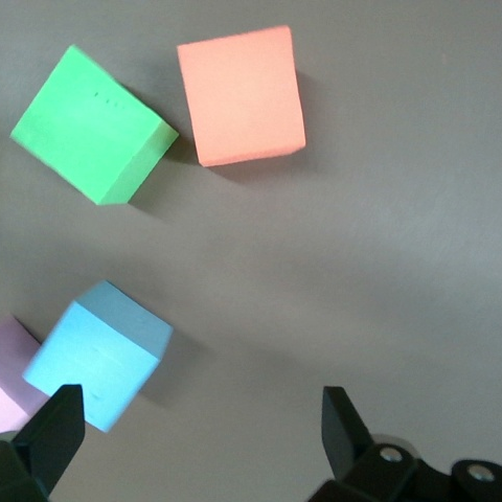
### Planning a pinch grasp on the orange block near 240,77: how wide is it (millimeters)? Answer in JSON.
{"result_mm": 59}

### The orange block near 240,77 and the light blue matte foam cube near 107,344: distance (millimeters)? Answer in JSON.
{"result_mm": 169}

